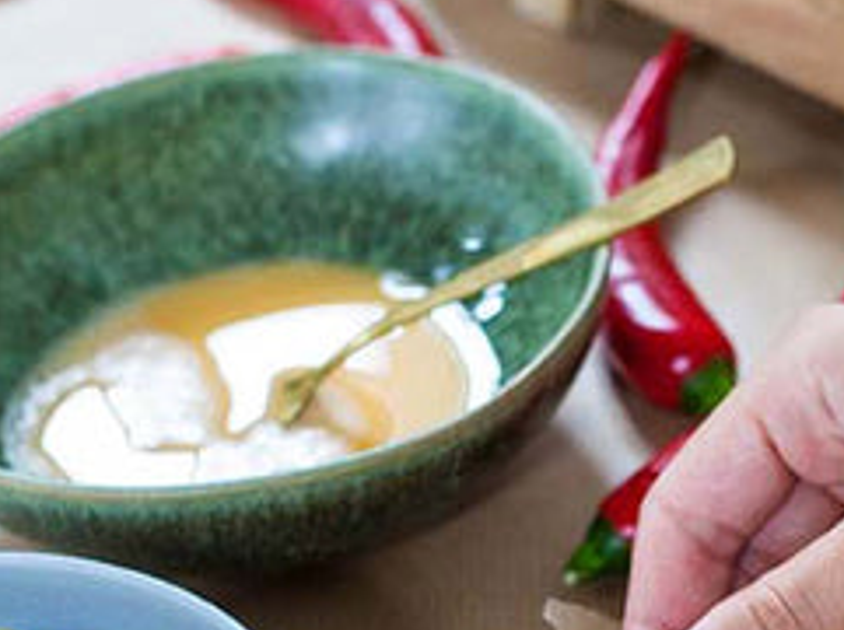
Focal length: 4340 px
The red chili pepper at pixel x=649, y=271 — depth?
Answer:
Close to 108.9 centimeters.
